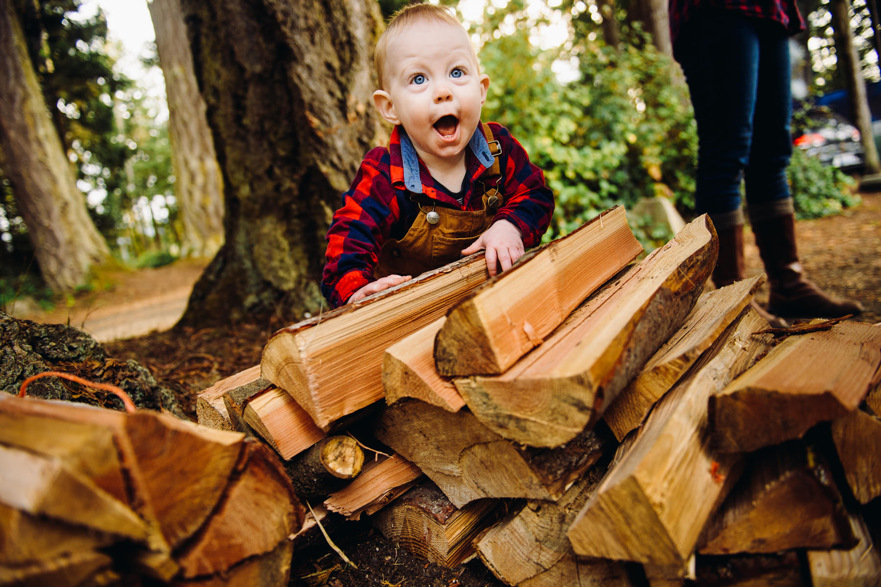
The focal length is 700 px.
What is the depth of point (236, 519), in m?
0.59
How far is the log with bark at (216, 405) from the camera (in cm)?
80.8
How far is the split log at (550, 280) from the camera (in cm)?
65.5
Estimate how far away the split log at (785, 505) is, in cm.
58.7
